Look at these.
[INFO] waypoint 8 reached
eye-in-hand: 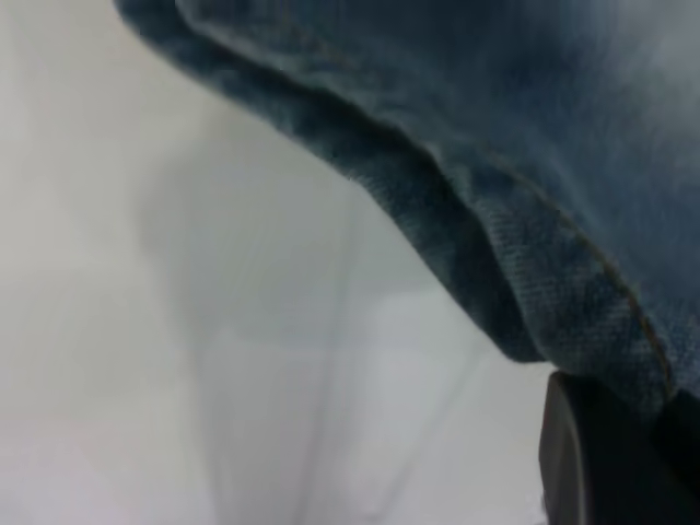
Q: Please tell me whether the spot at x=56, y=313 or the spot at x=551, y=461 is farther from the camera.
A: The more distant is the spot at x=56, y=313.
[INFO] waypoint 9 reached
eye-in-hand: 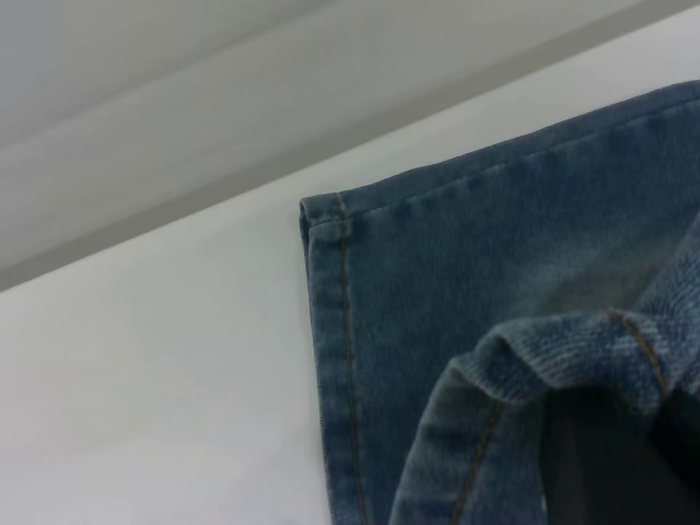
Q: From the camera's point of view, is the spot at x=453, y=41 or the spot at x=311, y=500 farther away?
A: The spot at x=453, y=41, by depth.
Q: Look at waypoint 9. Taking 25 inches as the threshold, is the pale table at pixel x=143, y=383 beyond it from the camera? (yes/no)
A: no
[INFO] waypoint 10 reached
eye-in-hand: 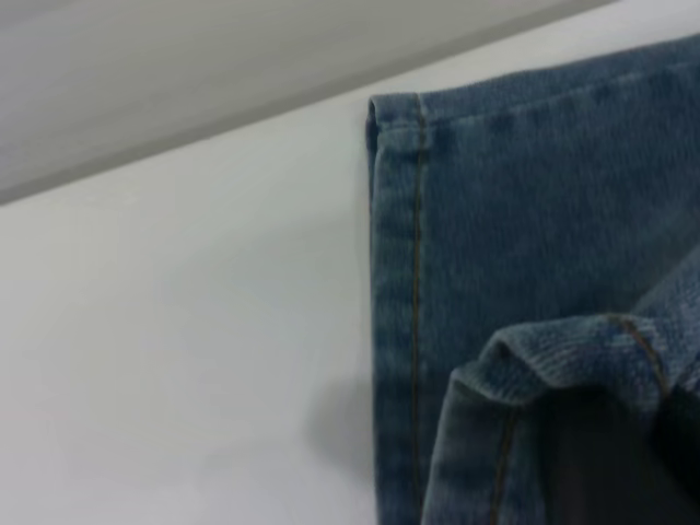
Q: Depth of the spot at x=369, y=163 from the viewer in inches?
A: Depth: 10.1 inches.
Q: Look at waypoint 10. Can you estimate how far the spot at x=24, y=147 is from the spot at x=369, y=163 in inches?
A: Roughly 5.7 inches in a straight line.
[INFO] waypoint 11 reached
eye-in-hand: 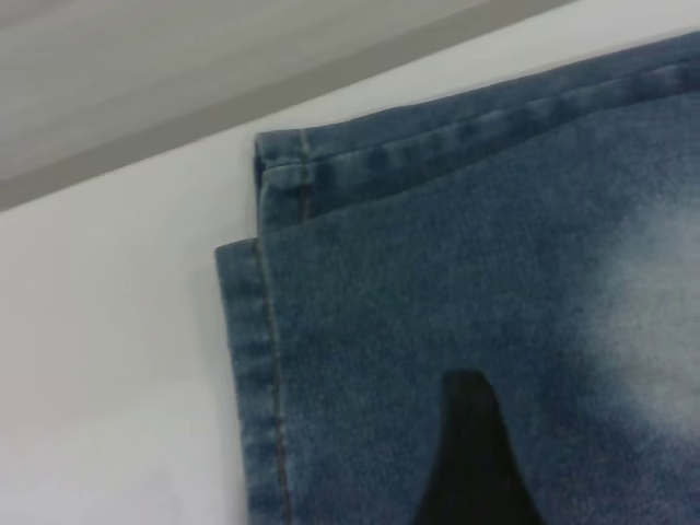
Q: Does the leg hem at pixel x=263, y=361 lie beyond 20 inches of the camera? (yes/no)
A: no
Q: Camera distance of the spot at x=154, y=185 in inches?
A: It's roughly 10.9 inches from the lens.
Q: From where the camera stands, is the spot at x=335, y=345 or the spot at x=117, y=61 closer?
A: The nearer one is the spot at x=335, y=345.
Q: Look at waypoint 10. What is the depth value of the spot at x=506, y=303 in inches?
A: Roughly 9.1 inches from the viewpoint.
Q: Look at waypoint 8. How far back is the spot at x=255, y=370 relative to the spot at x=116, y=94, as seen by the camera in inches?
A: By about 1.7 inches.
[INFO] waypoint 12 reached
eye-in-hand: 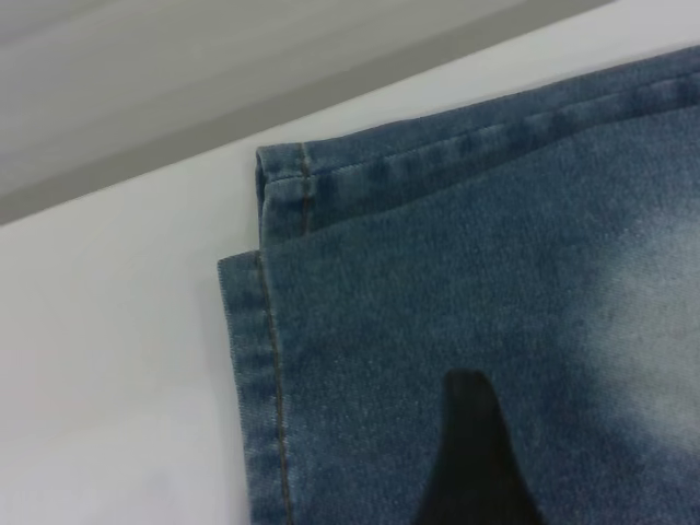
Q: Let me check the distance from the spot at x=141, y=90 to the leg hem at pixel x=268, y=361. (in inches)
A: I get 5.5 inches.
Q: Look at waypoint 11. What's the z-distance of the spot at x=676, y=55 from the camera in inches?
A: Its depth is about 10.8 inches.
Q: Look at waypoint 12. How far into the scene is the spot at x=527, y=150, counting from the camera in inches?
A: It's roughly 10.8 inches from the lens.
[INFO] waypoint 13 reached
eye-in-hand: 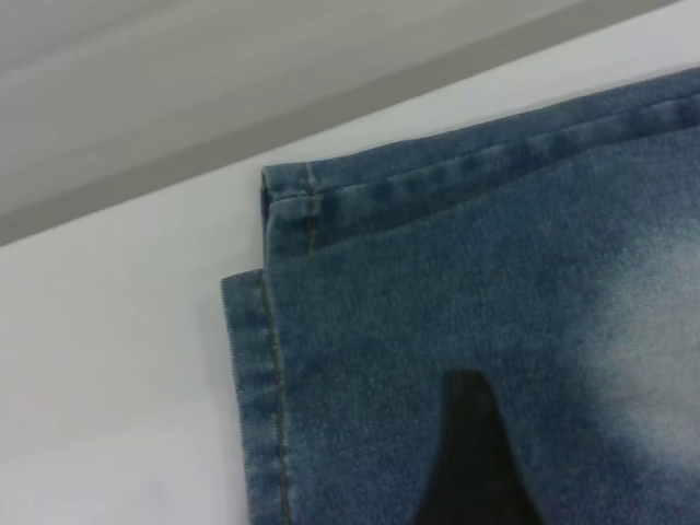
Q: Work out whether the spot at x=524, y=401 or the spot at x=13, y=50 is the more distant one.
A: The spot at x=13, y=50 is the more distant one.
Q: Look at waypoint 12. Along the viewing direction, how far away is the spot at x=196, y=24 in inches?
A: I'd estimate 11.8 inches.
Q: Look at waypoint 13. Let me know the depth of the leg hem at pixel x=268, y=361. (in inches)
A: It's roughly 10.1 inches from the lens.
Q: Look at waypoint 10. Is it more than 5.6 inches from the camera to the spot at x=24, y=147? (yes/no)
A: yes
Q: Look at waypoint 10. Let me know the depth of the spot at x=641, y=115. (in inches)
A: Depth: 9.8 inches.
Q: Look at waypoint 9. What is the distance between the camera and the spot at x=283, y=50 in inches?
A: The camera is 13.7 inches from the spot at x=283, y=50.
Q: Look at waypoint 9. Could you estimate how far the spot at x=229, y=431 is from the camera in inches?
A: Roughly 11.6 inches from the viewpoint.
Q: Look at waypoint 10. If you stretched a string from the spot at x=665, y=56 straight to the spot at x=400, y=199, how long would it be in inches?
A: Somewhere around 4.5 inches.
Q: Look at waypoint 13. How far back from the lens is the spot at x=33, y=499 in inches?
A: 9.9 inches.
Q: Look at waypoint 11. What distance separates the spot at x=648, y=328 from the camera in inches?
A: Somewhere near 9.6 inches.
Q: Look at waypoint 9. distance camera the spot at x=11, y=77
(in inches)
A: Around 12.6 inches.
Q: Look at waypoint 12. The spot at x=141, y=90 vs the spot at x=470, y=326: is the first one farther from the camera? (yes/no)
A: yes
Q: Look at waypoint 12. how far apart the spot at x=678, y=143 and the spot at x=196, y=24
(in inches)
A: Approximately 8.2 inches.
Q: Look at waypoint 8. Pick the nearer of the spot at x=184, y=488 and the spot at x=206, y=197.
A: The spot at x=206, y=197 is closest.
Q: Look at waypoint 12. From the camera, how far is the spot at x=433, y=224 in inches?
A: Approximately 10.3 inches.
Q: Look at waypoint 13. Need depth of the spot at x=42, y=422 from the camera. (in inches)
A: 10.2 inches or so.
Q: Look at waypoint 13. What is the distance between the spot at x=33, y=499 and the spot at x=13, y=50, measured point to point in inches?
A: They're about 7.2 inches apart.
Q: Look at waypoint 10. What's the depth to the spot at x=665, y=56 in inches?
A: About 10.1 inches.
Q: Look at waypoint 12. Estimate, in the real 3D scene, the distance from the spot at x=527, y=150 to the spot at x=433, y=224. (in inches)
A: roughly 2.0 inches
